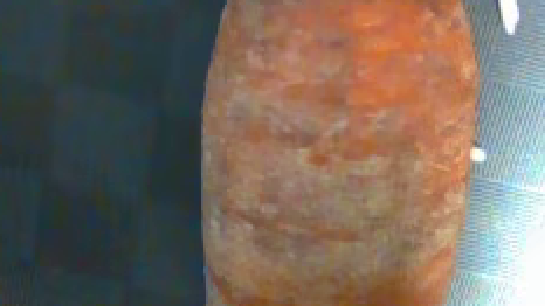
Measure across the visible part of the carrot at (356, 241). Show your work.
True size ≈ 2.5 cm
Opposite edges: (204, 234), (454, 247)
Size in pixels = √((454 − 204)² + (247 − 234)²) = 250 px
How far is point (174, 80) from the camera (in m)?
0.09
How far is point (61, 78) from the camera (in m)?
0.09
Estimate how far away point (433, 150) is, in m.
0.07
